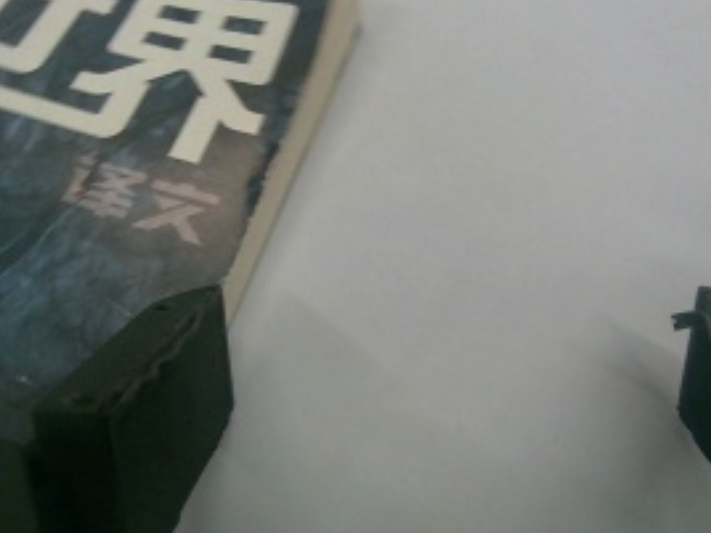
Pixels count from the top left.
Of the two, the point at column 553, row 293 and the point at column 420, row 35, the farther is the point at column 420, row 35.
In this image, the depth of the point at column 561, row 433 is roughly 98 mm.
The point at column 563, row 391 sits 101 mm from the camera.
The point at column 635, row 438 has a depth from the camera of 97 mm.
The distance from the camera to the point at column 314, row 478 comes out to 97 mm.
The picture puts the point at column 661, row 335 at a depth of 105 mm.
